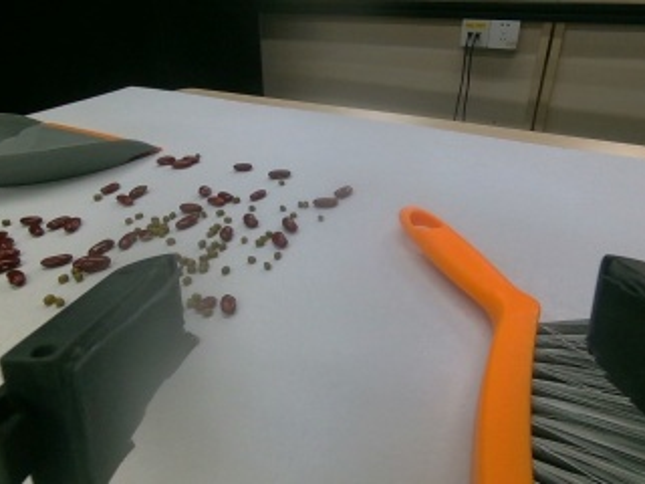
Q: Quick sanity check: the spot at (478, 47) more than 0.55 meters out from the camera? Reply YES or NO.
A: YES.
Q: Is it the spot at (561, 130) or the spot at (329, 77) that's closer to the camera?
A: The spot at (561, 130).
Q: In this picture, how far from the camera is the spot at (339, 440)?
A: ~0.15 meters.
